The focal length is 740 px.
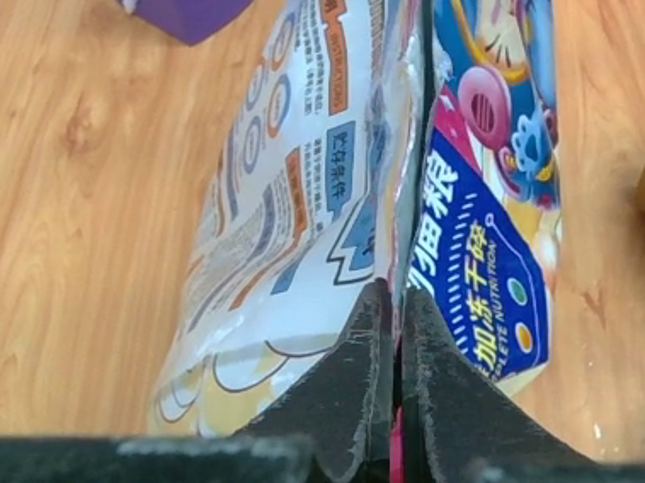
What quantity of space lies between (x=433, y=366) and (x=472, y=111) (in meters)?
0.184

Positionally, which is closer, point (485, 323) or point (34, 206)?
point (485, 323)

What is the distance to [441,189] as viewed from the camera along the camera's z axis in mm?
250

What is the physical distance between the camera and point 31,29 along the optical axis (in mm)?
616

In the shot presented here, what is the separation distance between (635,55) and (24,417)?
1.535 ft

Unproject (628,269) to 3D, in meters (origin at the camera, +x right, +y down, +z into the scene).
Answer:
(0.187, 0.017, 0.430)

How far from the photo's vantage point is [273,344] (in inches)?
7.59

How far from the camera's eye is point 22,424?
0.448 meters

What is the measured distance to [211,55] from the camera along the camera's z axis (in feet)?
1.877

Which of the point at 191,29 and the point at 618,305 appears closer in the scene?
the point at 618,305

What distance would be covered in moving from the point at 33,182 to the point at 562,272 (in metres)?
0.365

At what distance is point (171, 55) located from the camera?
579 mm

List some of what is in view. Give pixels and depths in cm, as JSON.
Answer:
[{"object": "bag", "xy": [472, 109], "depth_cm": 26.7}]

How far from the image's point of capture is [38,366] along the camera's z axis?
465 millimetres

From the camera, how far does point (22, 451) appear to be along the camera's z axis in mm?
37

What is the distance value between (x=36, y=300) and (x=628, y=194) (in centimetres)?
38.4

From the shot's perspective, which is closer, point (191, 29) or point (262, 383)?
point (262, 383)

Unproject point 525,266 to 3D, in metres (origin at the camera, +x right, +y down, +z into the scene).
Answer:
(0.083, 0.010, 0.292)
